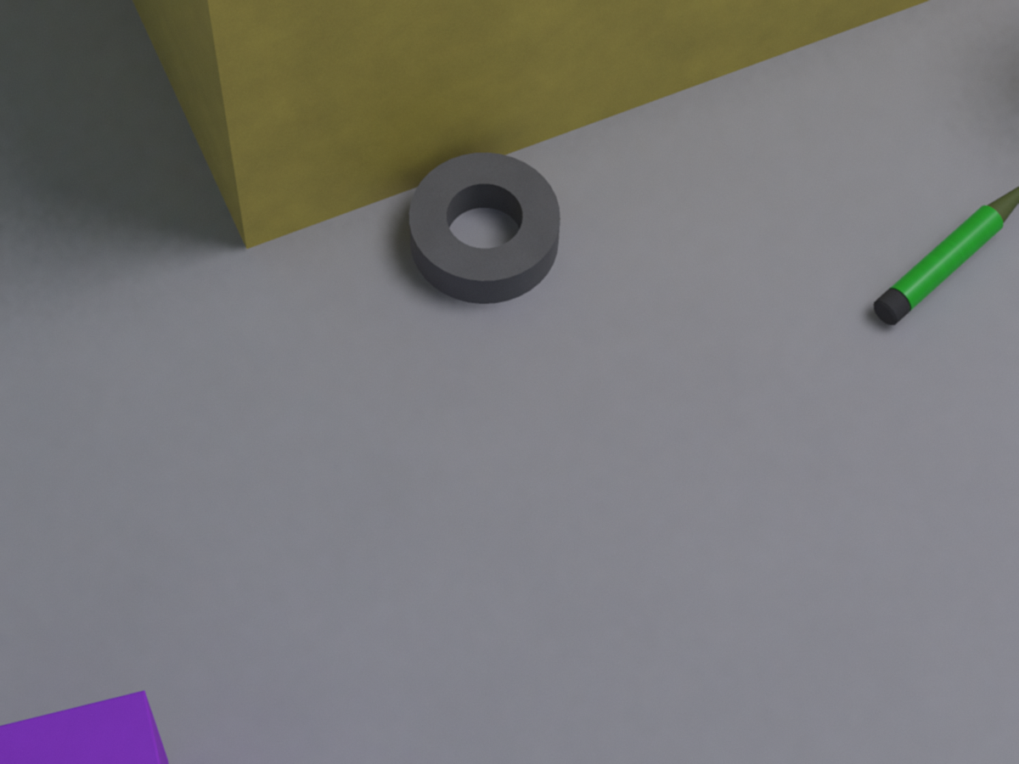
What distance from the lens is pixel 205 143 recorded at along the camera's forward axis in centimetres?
100.4

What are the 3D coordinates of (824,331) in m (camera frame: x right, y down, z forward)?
(0.131, -0.021, 0.989)

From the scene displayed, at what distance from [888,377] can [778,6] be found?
0.17 metres

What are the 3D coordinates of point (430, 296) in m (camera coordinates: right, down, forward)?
(-0.033, -0.036, 0.994)

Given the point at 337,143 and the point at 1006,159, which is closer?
the point at 337,143

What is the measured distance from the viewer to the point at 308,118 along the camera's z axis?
94.2 cm

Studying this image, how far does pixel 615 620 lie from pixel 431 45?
23.7 cm

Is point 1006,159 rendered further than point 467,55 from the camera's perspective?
Yes

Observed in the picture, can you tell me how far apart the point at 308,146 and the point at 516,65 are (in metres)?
0.09

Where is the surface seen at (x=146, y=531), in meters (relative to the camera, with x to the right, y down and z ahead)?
(-0.144, 0.060, 0.941)

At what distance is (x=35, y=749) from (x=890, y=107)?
471 mm

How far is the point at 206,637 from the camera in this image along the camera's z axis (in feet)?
3.02

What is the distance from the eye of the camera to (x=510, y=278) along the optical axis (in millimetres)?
978

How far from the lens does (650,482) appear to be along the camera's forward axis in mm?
955

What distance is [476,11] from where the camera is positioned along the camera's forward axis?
0.93 meters

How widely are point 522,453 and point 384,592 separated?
8.2 cm

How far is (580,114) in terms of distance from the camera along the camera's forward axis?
3.368 ft

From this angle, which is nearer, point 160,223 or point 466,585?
point 466,585

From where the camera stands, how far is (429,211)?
992 millimetres

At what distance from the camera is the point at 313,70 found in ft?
3.00

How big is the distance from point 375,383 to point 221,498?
0.263 feet
